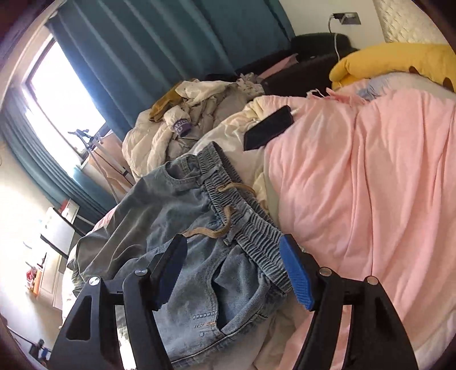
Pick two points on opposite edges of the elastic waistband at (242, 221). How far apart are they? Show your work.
Physical span ≈ 6.2 cm
Endpoints: (228, 232), (261, 208)
Apparent span = √((261 − 228)² + (232 − 208)²) = 41 px
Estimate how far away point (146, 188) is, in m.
0.422
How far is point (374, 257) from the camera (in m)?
0.138
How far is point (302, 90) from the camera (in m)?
0.663
